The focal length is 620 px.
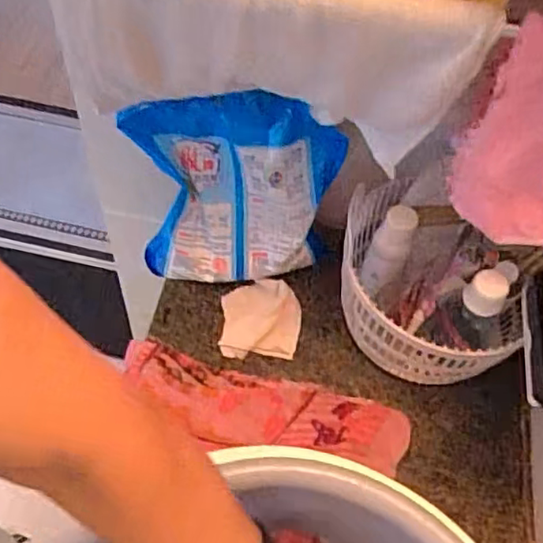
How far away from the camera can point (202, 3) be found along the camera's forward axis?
0.423 m

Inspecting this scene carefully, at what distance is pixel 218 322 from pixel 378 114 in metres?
0.343

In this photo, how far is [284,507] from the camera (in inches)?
20.02

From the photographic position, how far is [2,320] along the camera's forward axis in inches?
10.23

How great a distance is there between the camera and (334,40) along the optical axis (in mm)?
430

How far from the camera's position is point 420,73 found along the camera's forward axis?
1.473 ft

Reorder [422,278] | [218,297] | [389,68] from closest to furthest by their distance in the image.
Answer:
[389,68] → [422,278] → [218,297]

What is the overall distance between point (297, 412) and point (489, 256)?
271 mm

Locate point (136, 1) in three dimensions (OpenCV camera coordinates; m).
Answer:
(-0.100, -0.199, 0.439)

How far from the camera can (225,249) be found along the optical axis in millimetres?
734

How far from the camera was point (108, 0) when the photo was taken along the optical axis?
0.445m

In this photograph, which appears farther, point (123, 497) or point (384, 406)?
point (384, 406)

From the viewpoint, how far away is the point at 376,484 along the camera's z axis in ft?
1.618

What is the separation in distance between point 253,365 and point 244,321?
5.5 centimetres

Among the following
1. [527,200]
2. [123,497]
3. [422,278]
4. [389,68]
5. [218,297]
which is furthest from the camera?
[218,297]

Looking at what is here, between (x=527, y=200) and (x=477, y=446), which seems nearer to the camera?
(x=527, y=200)

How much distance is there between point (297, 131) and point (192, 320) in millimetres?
267

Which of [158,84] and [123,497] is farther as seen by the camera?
[158,84]

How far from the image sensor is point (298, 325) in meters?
0.754

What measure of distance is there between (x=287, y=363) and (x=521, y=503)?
0.935ft

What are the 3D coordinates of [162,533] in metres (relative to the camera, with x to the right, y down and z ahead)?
(-0.056, 0.132, 0.317)

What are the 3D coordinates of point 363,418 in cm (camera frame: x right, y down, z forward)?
(9.9, 15.9, 69.0)

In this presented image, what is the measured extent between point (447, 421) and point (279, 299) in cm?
23.7
